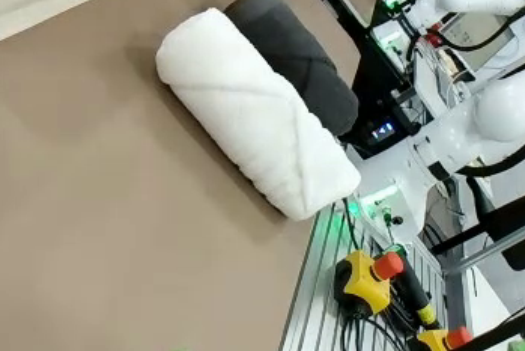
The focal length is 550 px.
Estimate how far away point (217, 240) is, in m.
0.425
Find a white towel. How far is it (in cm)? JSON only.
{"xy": [253, 110], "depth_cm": 45.9}
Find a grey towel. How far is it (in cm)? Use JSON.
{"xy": [294, 54], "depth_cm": 61.6}
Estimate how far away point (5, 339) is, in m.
0.234
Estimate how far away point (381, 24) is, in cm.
210.1
